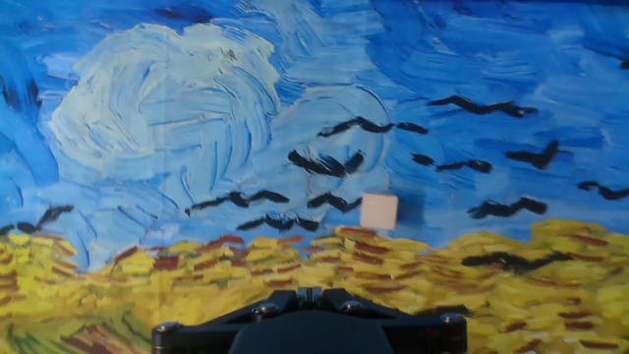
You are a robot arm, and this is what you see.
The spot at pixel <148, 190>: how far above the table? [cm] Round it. 0 cm
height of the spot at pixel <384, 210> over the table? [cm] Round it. 3 cm
